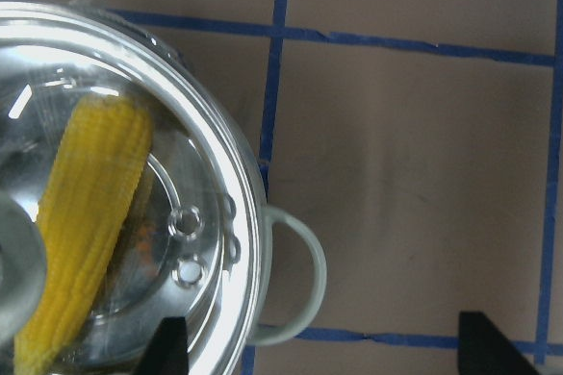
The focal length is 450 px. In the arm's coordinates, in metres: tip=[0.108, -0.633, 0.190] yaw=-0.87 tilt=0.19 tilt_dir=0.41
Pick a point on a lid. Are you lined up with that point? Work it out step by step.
Lid: at (134, 177)
Going straight down, the gripper lands at: (290, 258)
Error right in the image: about -0.099 m
Error up in the image: about 0.061 m
Image right, in the arm's axes = (cos(yaw), sin(yaw)) = (cos(-0.87), sin(-0.87)) = (0.645, -0.764)
Image up, in the arm's axes = (-sin(yaw), cos(yaw)) = (0.764, 0.645)
Move = error right * image right + error up * image up = -0.099 * (0.645, -0.764) + 0.061 * (0.764, 0.645) = (-0.017, 0.115) m
Goal = tip + move = (0.108, -0.633) + (-0.017, 0.115) = (0.091, -0.518) m
Distance to move = sqrt((-0.017)^2 + 0.115^2) = 0.116 m
Lined up (within 0.02 m)? 0.116 >= 0.02, so no
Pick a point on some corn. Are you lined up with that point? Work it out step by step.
Corn: at (104, 148)
Going straight down, the gripper lands at: (290, 258)
Error right in the image: about -0.110 m
Error up in the image: about 0.076 m
Image right, in the arm's axes = (cos(yaw), sin(yaw)) = (cos(-0.87), sin(-0.87)) = (0.645, -0.764)
Image up, in the arm's axes = (-sin(yaw), cos(yaw)) = (0.764, 0.645)
Move = error right * image right + error up * image up = -0.110 * (0.645, -0.764) + 0.076 * (0.764, 0.645) = (-0.013, 0.133) m
Goal = tip + move = (0.108, -0.633) + (-0.013, 0.133) = (0.095, -0.500) m
Distance to move = sqrt((-0.013)^2 + 0.133^2) = 0.134 m
Lined up (within 0.02 m)? 0.134 >= 0.02, so no
